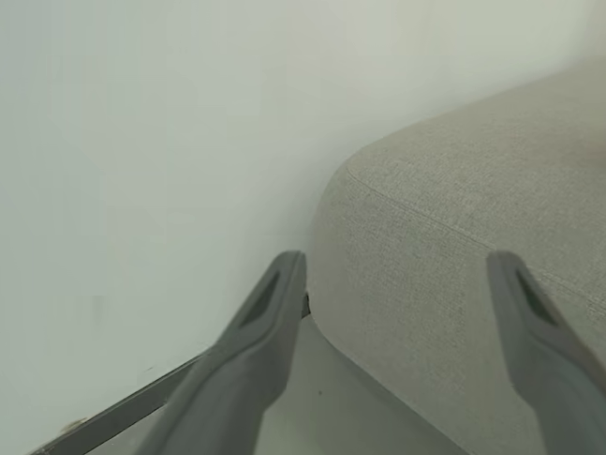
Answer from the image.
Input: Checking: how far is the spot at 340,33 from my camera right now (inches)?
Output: The camera is 21.4 inches from the spot at 340,33.
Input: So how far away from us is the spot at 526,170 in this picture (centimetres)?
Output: The depth is 39.8 centimetres.
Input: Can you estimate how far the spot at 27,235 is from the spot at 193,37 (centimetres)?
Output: Roughly 22.8 centimetres in a straight line.
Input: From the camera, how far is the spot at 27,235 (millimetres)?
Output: It's roughly 454 millimetres from the lens.
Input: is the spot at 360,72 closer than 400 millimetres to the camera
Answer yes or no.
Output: No.
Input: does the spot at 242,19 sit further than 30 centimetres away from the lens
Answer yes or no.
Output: Yes.
